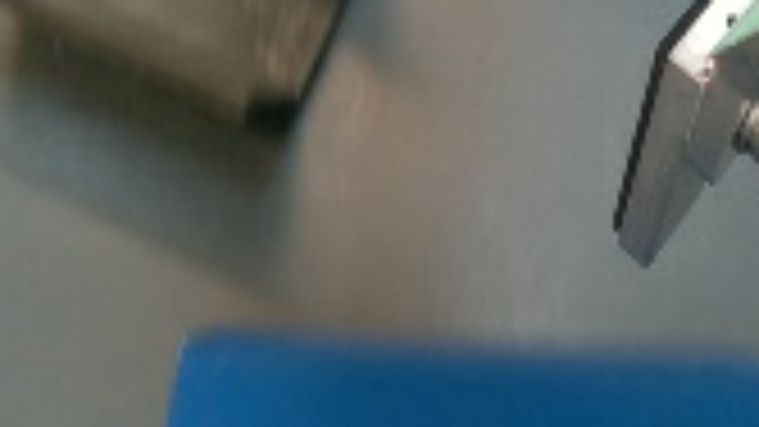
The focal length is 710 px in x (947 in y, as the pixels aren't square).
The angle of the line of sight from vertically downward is 29 degrees.
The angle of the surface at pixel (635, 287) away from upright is 90 degrees.
